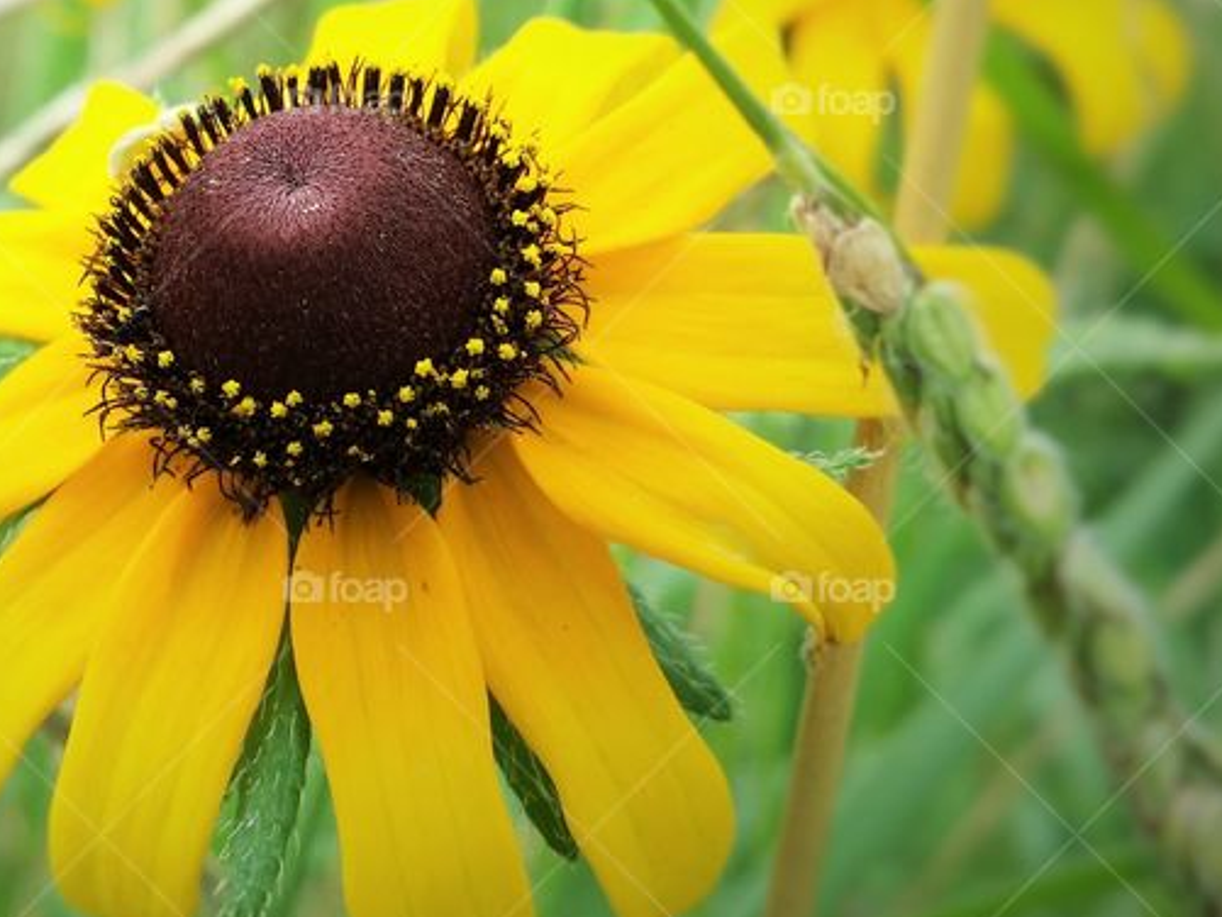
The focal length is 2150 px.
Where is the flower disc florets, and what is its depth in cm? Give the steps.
Position in the image: (328, 284)
Edge pixels: (89, 332), (571, 235)
Apparent size = sqrt((571 - 89)^2 + (332 - 235)^2) = 492 px
Actual size: about 2.0 cm
Depth = focal length * actual size / apparent size = 2150 * 2.0 / 492 = 8.7 cm
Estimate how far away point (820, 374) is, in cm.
8.4
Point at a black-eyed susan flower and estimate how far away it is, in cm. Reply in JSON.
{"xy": [393, 471], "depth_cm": 8.7}
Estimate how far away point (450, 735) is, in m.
0.080
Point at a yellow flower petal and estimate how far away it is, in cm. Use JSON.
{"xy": [408, 767], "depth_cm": 7.9}
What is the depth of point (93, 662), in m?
0.081
